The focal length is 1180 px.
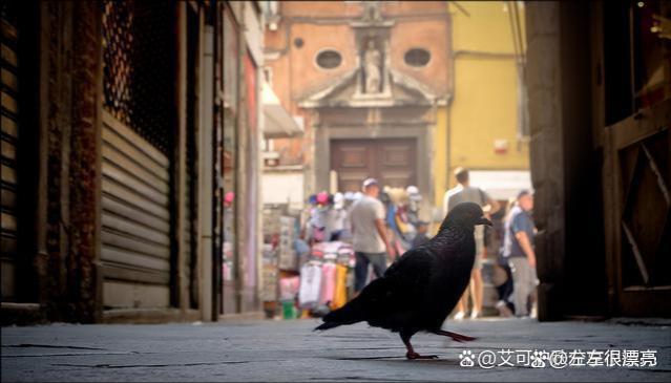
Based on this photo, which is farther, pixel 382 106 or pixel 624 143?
pixel 382 106

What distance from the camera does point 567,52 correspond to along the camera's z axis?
901cm

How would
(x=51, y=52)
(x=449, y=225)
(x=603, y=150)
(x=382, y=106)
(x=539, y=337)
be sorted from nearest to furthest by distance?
(x=449, y=225)
(x=539, y=337)
(x=51, y=52)
(x=603, y=150)
(x=382, y=106)

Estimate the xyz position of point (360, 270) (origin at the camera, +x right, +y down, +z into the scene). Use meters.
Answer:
(0.29, 0.89, 13.34)

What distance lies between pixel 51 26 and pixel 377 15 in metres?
21.6

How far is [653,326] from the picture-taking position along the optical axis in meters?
6.50

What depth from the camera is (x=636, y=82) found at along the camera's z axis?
7707 mm

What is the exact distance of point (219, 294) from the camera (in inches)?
478

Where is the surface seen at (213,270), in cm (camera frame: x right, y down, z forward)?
(-119, 77, 1149)

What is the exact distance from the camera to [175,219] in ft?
34.2

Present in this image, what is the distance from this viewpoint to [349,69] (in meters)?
28.0

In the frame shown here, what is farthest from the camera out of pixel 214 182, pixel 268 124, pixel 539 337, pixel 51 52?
pixel 268 124

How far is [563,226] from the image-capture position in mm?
8922

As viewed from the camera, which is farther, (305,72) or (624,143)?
(305,72)

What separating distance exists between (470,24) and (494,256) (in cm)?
923

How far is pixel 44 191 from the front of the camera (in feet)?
22.0

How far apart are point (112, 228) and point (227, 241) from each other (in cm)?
607

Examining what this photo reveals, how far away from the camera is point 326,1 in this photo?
28344mm

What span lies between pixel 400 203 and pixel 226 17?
4685mm

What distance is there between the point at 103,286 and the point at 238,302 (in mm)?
6888

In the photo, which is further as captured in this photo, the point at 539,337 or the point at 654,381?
the point at 539,337

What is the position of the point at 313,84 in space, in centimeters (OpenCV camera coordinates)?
(-53, -256, 2808)

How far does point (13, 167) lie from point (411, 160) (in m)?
21.9
